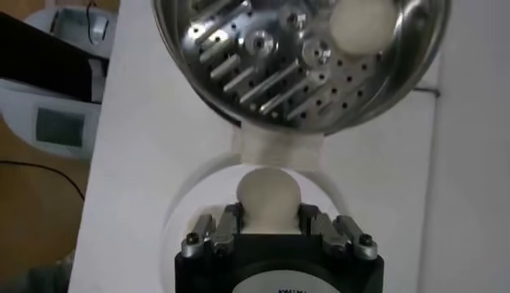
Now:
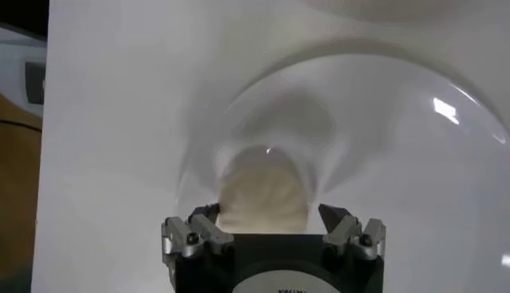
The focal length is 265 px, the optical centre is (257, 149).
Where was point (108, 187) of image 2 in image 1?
[122, 225]
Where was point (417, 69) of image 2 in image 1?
[294, 170]
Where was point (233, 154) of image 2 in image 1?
[196, 210]
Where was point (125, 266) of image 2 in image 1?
[128, 273]
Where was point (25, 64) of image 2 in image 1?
[37, 110]
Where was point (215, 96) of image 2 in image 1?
[188, 176]
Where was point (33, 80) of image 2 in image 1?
[43, 123]
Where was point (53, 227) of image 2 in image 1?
[86, 248]
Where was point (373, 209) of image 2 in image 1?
hidden
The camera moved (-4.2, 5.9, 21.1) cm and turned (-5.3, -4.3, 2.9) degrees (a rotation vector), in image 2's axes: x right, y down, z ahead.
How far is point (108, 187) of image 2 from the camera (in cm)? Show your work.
In image 1: (122, 225)
Lens distortion: small
Without the rotation = (122, 225) rotated by (5.3, 4.3, -2.9) degrees = (152, 203)
Shift in x = 152 - 108 = 44 px
Pixels from centre = 152 - 257 = -105 px
Depth = (focal length · move right - pixels from centre · move ahead) / shift = (265 · (-4.2) - (-105) · 21.1) / 44 = (-1113 - (-2215.5)) / 44 = 1102.5 / 44 = 25.1 cm
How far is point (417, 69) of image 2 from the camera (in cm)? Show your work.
In image 1: (294, 170)
Lens distortion: small
Without the rotation = (294, 170) rotated by (5.3, 4.3, -2.9) degrees = (315, 143)
Shift in x = 315 - 417 = -102 px
Pixels from centre = 315 - 257 = 58 px
Depth = (focal length · move right - pixels from centre · move ahead) / shift = (265 · (-4.2) - 58 · 21.1) / (-102) = (-1113 - 1223.8) / (-102) = -2336.8 / (-102) = 22.9 cm
